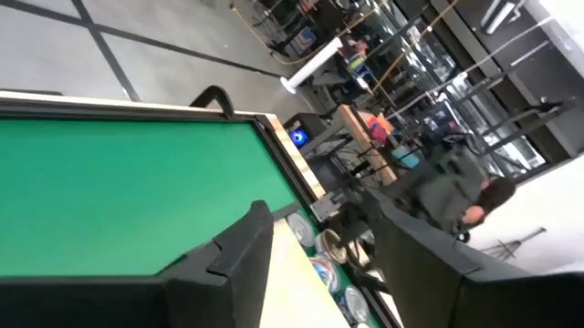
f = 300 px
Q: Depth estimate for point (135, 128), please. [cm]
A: 51.1 centimeters.
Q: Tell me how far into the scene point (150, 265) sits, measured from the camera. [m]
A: 0.395 meters.
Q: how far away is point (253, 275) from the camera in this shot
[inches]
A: 3.0 inches.
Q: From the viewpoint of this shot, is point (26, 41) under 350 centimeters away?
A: Yes.
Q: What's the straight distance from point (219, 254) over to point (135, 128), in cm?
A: 52.2 centimeters.
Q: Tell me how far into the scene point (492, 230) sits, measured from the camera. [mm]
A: 4128 millimeters.
